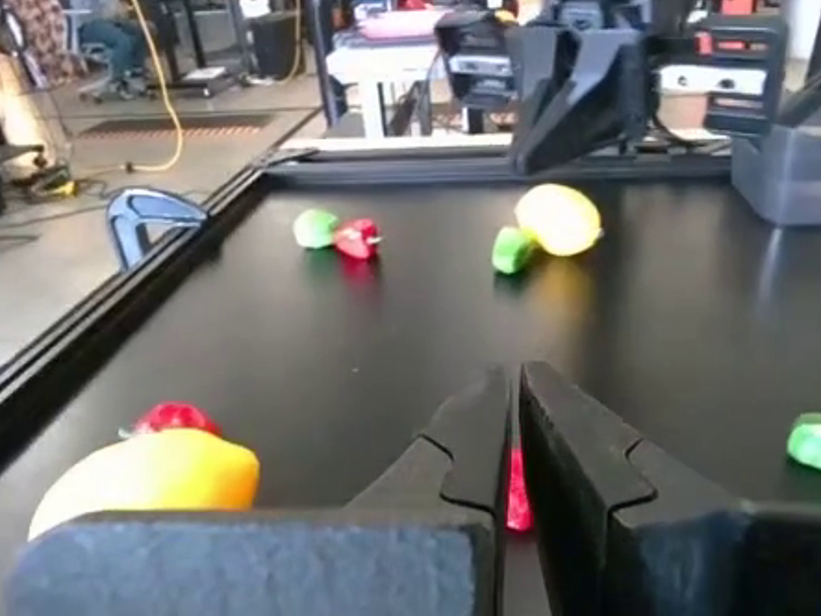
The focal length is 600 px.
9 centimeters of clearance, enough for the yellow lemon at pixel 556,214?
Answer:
yes
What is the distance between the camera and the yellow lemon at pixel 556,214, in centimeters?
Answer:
44.9
